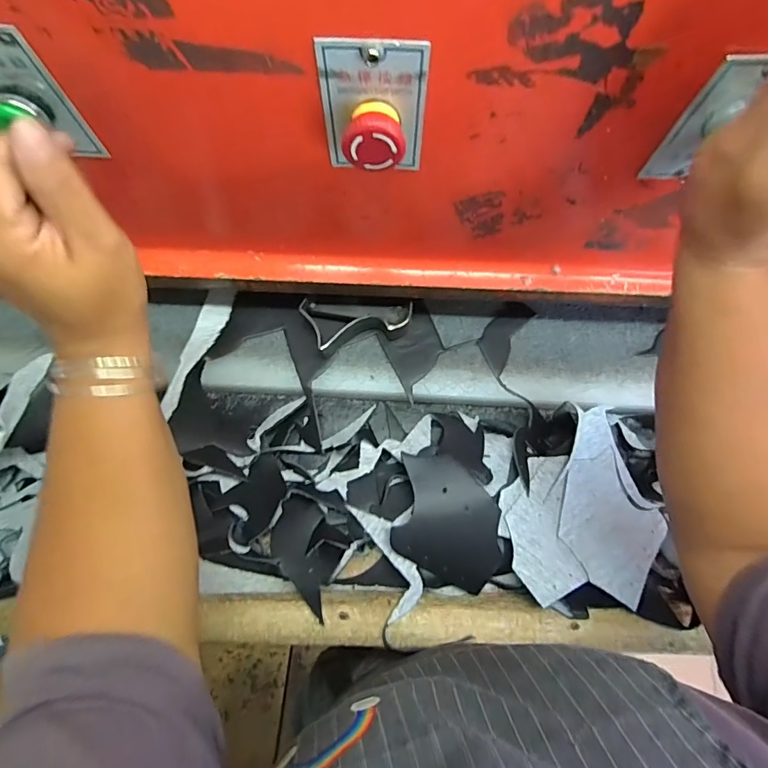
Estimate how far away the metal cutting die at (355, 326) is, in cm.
48.9
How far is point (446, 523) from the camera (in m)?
0.44
